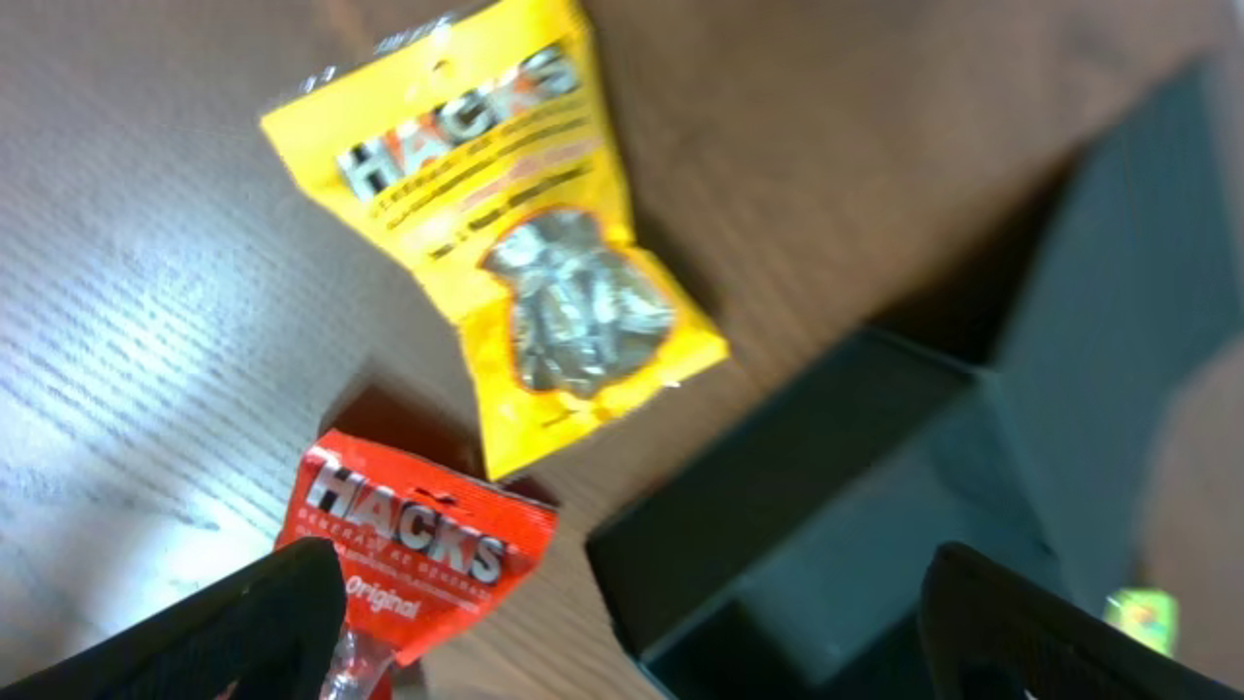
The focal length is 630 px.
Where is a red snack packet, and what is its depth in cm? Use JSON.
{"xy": [442, 541], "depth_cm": 26.8}
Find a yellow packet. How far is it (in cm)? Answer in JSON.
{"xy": [448, 146], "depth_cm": 21.6}
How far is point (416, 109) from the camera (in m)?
0.21
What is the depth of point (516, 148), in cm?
22.1
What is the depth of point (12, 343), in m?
0.22
